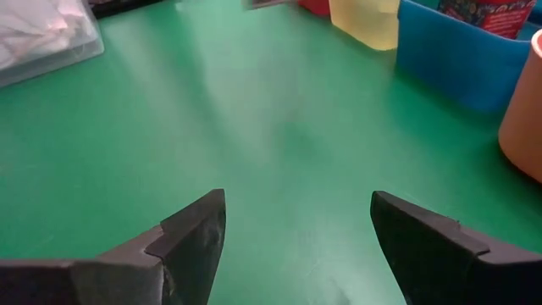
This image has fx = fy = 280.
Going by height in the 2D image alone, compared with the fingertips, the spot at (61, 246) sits lower.
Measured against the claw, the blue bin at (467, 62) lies right.
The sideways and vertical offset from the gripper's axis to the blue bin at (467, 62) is 6 in right and 2 in up.
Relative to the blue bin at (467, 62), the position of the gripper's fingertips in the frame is lower.
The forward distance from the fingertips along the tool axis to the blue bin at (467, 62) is 5 in.
